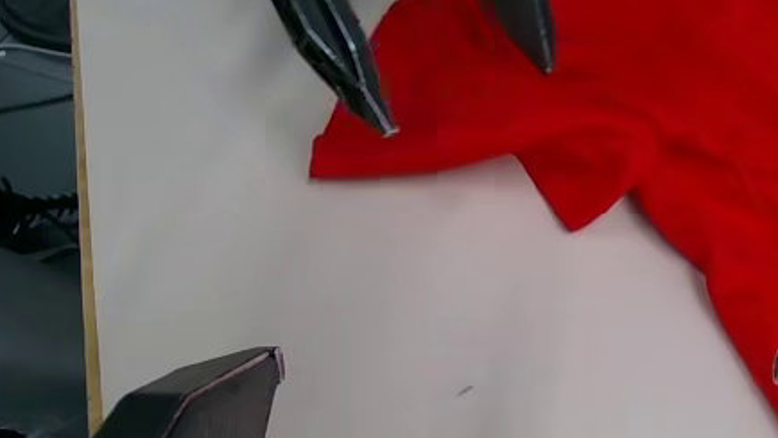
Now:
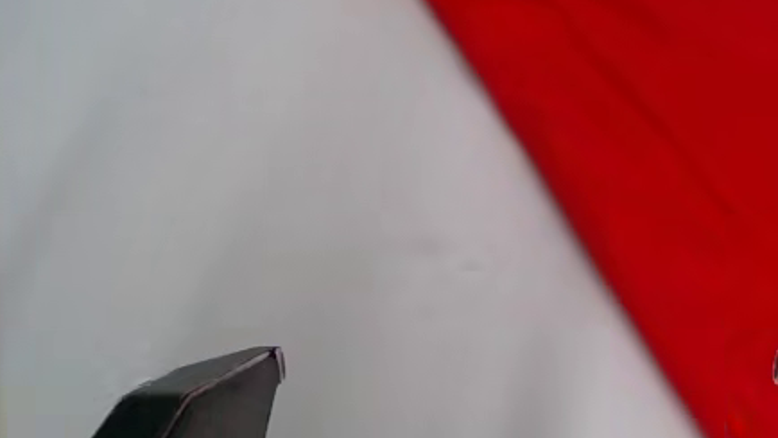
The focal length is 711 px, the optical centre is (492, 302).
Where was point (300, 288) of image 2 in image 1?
[359, 424]
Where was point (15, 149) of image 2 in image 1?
[127, 314]
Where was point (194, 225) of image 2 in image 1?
hidden
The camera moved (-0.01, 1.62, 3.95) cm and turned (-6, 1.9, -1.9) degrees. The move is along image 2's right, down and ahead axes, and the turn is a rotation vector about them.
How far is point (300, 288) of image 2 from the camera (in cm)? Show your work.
Same point in image 1: (359, 424)
Lens distortion: small
Without the rotation = (359, 424) rotated by (6, -1.9, 1.9) degrees = (333, 344)
Parallax in y = 344 − 288 = 56 px
Pixels from centre = 344 − 302 = 42 px
Depth = (focal length × move down − pixels from centre × move ahead) / parallax = (711 × 1.62 − 42 × 3.95) / 56 = (1151.82 − 165.9) / 56 = 985.92 / 56 = 17.6 cm
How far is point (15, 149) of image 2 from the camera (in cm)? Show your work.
Same point in image 1: (127, 314)
Lens distortion: small
Without the rotation = (127, 314) rotated by (6, -1.9, 1.9) degrees = (96, 226)
Parallax in x = 96 − 15 = 81 px
Pixels from centre = 96 − 492 = -396 px
Depth = (focal length × move right − pixels from centre × move ahead) / parallax = (711 × (-0.01) − (-396) × 3.95) / 81 = (-7.11 − (-1564.2)) / 81 = 1557.09 / 81 = 19.2 cm
